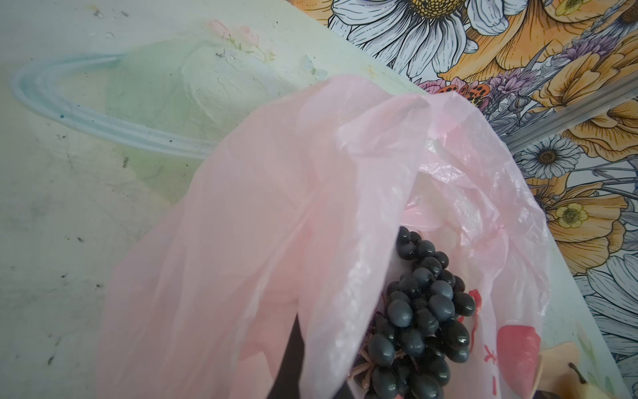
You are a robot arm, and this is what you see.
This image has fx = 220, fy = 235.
From the camera's viewpoint, is pixel x=184, y=24 closer in than pixel x=49, y=193?
no

Looking at this photo, what's the depth of pixel x=181, y=162?
It's roughly 17.7cm from the lens.

the depth at pixel x=172, y=35?
Looks like 22.1cm.

distance camera pixel x=466, y=18
That's 41.9cm.

Has pixel x=536, y=296 got more than 50cm of space between it and the camera?
no

Depth estimate for pixel x=496, y=330, please.
The camera is 19.9cm from pixel x=496, y=330.

